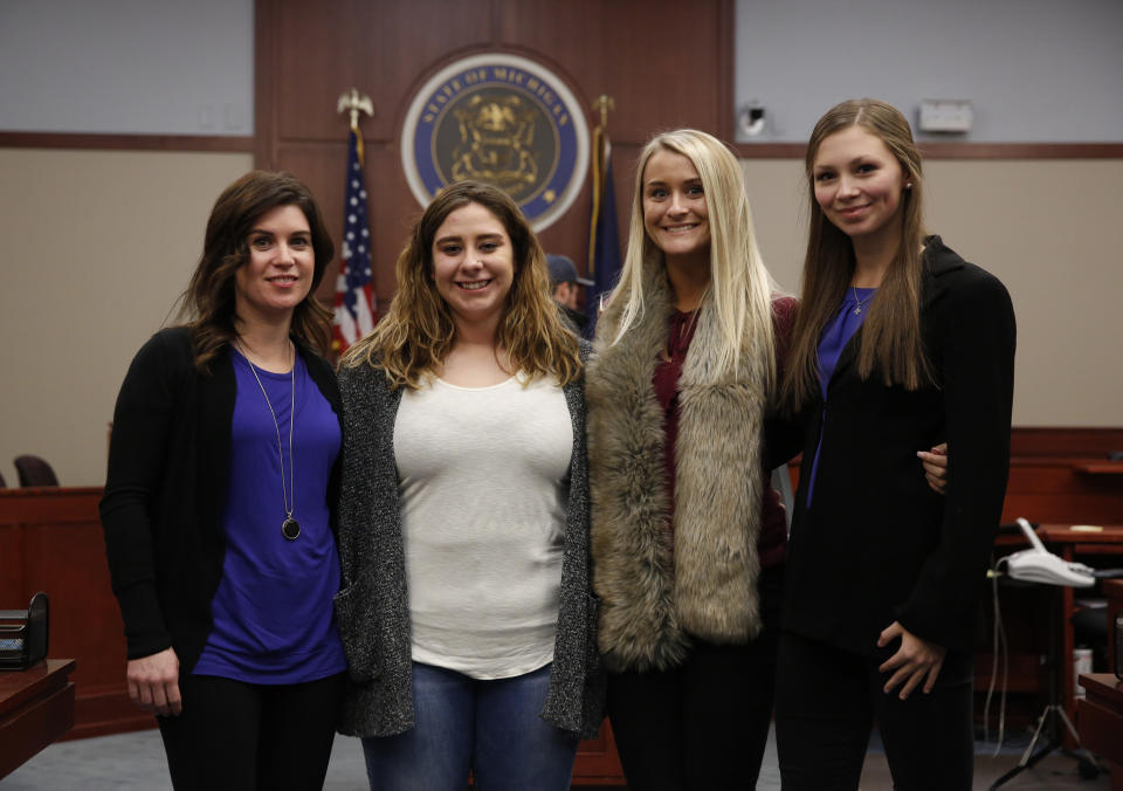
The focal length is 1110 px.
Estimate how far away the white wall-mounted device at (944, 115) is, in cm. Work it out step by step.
Opposite edges: (916, 117), (973, 117)
True span across the view ≈ 34.1 cm
Apparent span = 973 - 916 = 57 px
Distance from the camera = focal length * true span / apparent span = 1110 * 34.1 / 57 = 664.1 cm
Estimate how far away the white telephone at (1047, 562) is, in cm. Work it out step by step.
Opposite edges: (1016, 522), (1095, 582)
True span across the view ≈ 33.7 cm
Apparent span = sqrt((1095 - 1016)^2 + (582 - 522)^2) = 99 px
Distance from the camera = focal length * true span / apparent span = 1110 * 33.7 / 99 = 377.8 cm
